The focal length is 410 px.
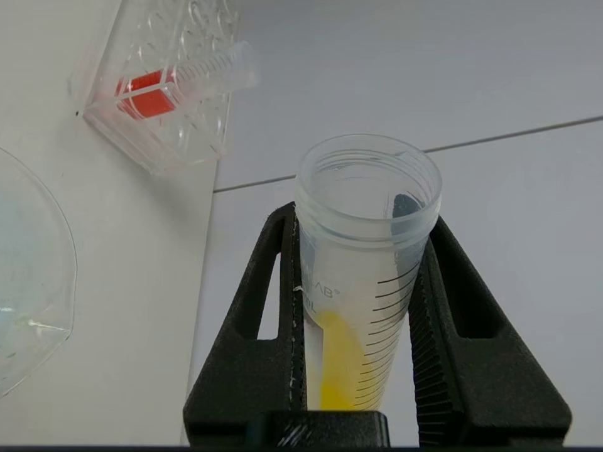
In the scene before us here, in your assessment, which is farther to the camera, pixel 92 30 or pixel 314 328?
pixel 92 30

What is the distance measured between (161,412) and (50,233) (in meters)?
0.17

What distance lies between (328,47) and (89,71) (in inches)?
11.92

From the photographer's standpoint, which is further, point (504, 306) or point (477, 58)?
point (477, 58)

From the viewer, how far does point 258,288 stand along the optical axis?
0.10 m

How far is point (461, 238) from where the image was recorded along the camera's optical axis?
0.36 metres

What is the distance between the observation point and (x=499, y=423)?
64mm

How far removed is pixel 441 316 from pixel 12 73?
0.29 m

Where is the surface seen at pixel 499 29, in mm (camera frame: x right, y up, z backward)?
(218, 216, -443)

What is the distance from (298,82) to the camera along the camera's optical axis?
1.682 feet

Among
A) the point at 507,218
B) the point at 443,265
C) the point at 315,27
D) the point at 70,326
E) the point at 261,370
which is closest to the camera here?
the point at 261,370

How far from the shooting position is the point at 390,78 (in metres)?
0.47

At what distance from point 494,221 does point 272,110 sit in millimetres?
290

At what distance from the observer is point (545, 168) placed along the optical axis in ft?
1.18

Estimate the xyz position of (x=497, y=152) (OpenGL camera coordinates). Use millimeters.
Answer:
(187, 70, -383)

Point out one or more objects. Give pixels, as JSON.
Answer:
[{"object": "clear graduated test tube", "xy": [365, 270]}]

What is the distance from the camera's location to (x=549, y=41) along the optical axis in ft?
1.36

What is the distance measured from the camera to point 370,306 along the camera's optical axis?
0.11 metres
